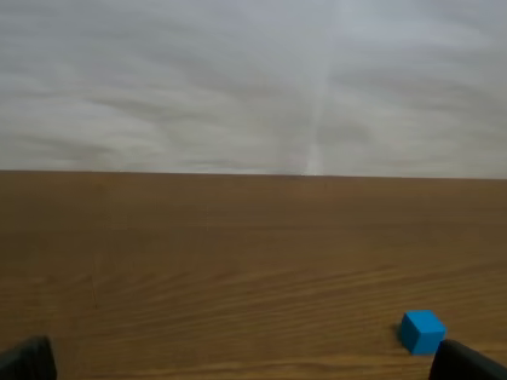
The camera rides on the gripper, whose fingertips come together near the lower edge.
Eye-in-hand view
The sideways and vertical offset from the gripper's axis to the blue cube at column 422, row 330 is 145 mm to the right and 159 mm down.
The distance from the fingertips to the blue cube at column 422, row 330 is 289 mm.
